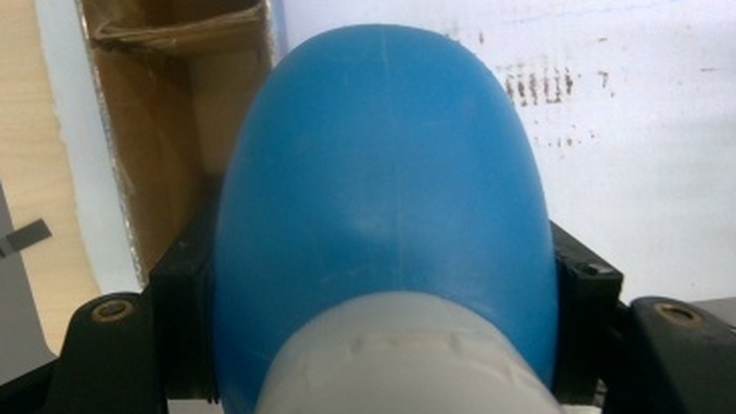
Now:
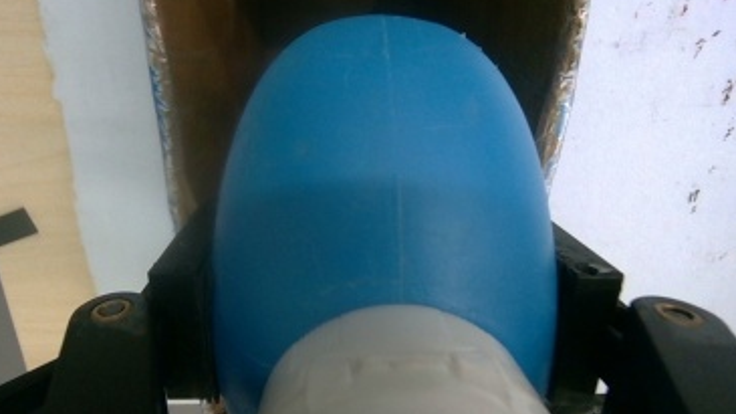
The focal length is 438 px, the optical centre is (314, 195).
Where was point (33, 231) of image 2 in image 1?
[49, 234]
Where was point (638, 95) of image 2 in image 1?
hidden
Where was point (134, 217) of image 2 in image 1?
[117, 217]
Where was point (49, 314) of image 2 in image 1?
[61, 296]
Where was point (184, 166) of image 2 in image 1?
[119, 154]
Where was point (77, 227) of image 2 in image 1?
[79, 229]
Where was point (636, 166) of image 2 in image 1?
hidden
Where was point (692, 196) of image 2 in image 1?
hidden
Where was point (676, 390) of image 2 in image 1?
on the gripper
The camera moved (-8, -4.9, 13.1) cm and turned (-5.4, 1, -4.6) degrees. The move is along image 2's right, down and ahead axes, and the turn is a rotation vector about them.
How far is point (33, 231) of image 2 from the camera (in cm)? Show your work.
Match in image 1: (49, 234)
Lens distortion: small
Corrected for the turn = (49, 234) rotated by (5.4, -1, 4.6) degrees = (38, 171)
Shift in y = 171 - 231 = -60 px
Pixels from centre = 171 - 195 = -24 px
Depth = (focal length * move down - pixels from centre * move ahead) / shift = (438 * (-4.9) - (-24) * 13.1) / (-60) = (-2146.2 - (-314.4)) / (-60) = -1831.8 / (-60) = 30.5 cm
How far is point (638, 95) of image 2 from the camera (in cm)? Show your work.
Match in image 1: hidden, so can't triangulate
Estimated depth ≈ 26.9 cm
